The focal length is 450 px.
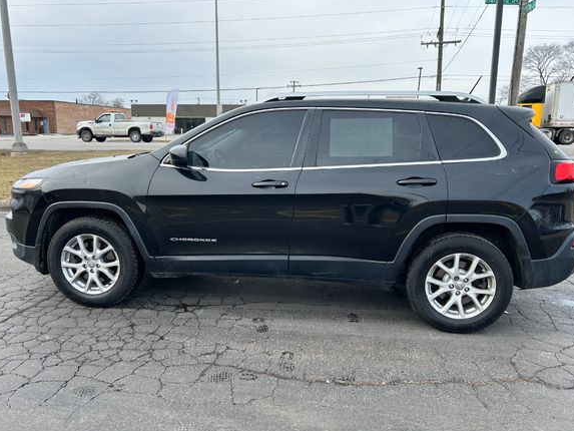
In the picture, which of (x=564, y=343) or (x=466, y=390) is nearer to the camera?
(x=466, y=390)

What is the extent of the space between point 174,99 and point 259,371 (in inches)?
1217

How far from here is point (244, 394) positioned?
9.08 ft

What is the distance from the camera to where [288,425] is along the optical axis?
2.48 meters

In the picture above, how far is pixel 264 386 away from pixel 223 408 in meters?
0.33

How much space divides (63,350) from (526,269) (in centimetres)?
355

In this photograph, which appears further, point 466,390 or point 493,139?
point 493,139

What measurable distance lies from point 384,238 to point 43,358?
104 inches

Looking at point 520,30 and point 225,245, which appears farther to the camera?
point 520,30

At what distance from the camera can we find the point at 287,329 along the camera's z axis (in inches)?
144

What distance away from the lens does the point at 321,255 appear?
366 cm

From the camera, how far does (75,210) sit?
13.2 ft

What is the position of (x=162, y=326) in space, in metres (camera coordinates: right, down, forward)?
(-1.02, 0.91, 3.70)

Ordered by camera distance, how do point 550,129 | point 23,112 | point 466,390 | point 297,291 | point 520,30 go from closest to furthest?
1. point 466,390
2. point 297,291
3. point 520,30
4. point 550,129
5. point 23,112

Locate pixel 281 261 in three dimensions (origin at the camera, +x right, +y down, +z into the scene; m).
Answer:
(-0.04, 0.37, 3.70)

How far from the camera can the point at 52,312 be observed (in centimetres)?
396

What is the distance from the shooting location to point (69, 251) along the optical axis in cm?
398

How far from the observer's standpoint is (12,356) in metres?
3.19

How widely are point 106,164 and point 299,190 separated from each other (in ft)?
5.70

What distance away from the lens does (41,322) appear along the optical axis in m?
3.75

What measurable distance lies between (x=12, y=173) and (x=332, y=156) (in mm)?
11810

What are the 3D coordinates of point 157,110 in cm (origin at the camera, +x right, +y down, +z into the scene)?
(-2072, -1678, 7276)

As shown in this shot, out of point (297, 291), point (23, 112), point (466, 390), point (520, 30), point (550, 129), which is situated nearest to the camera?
point (466, 390)
